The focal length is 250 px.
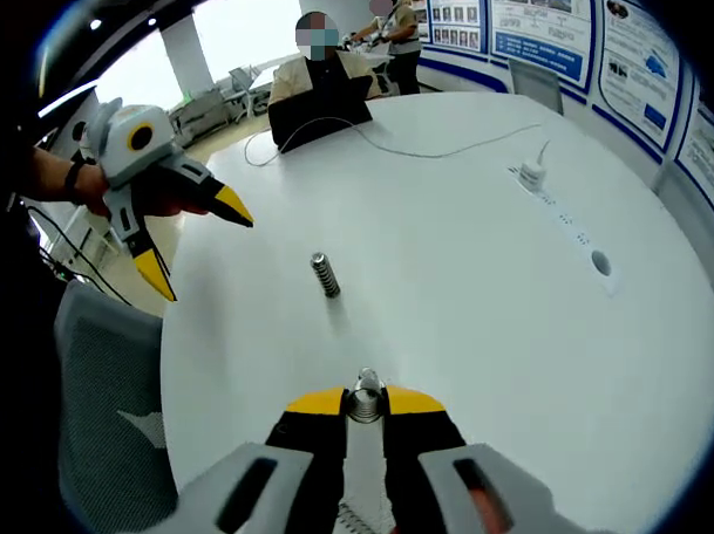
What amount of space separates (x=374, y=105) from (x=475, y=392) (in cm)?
68.9

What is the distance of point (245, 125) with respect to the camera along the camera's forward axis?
301.5 centimetres

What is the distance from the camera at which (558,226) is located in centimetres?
25.7

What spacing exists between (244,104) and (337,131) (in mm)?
3962

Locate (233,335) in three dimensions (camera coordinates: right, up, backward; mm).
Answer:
(-135, -74, -238)

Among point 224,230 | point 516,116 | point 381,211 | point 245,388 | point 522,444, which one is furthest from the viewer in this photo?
point 516,116

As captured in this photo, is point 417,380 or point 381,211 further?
point 381,211

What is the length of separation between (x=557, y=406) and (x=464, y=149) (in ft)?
1.40

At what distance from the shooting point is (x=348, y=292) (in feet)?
0.82

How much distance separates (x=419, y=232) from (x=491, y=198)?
0.432 ft

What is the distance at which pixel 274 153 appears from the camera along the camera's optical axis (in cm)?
47.7

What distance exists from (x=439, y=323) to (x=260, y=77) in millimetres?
2779

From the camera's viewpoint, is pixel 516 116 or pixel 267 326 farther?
pixel 516 116

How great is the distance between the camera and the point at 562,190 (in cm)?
29.8

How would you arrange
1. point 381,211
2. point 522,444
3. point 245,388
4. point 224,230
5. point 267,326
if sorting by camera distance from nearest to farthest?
point 522,444 < point 245,388 < point 267,326 < point 381,211 < point 224,230

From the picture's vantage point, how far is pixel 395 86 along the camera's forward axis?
185.0 cm

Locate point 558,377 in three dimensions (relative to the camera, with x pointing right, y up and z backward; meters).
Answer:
(0.190, -0.105, -0.157)

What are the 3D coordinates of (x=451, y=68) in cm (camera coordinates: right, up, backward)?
(114.6, 249.0, -215.1)

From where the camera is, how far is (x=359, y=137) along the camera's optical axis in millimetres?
456

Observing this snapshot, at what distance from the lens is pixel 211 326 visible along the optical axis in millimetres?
248

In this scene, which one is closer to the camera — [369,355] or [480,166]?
[369,355]

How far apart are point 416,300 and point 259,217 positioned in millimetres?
260

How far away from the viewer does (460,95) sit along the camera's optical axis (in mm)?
603
